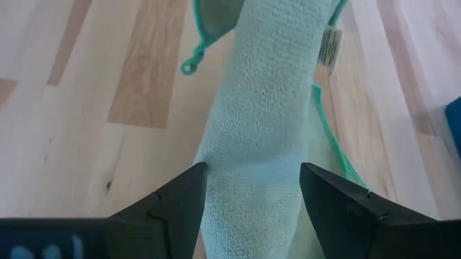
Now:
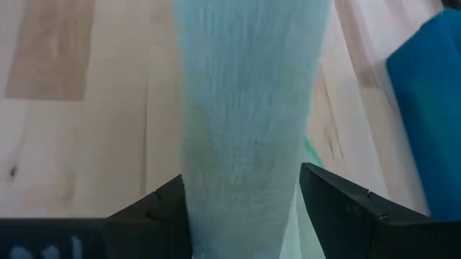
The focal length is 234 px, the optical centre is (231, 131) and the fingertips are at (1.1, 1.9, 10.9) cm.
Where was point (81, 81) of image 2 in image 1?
[165, 111]
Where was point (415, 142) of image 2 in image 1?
out of view
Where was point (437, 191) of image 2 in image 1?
out of view
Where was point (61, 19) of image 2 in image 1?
[153, 58]
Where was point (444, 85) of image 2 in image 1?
out of view
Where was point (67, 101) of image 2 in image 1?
[154, 127]
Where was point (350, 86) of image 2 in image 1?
[405, 126]
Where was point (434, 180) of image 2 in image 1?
out of view
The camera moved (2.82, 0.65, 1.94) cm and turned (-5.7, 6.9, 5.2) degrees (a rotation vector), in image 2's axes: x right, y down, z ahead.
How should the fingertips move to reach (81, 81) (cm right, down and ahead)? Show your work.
In image 1: (165, 111)
Lens distortion: small
Corrected for the turn = (165, 111) rotated by (5.7, -6.9, -5.2) degrees = (130, 94)
Disparity in x = 130 - 81 = 49 px
Pixels from centre = 130 - 231 = -101 px
Depth = (focal length * move right - pixels from centre * move ahead) / disparity = (234 * 2.82 - (-101) * 1.94) / 49 = (659.88 - (-195.94)) / 49 = 855.82 / 49 = 17.5 cm
Right of the camera ~ -11.4 cm
Down from the camera ~ -3.7 cm
Offset = (right, down, depth) - fingertips = (-11.4, -3.7, 17.5) - (1.1, 1.9, 10.9) = (-12.5, -5.6, 6.6) cm
Is that point where the fingertips would close? no
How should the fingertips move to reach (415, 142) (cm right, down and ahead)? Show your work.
In image 1: out of view, so can't triangulate
Depth by eye ~ 24.3 cm
Right of the camera ~ 19.4 cm
Down from the camera ~ 1.2 cm
Offset = (right, down, depth) - fingertips = (19.4, 1.2, 24.3) - (1.1, 1.9, 10.9) = (18.3, -0.7, 13.4) cm
Is that point where the fingertips would close? no
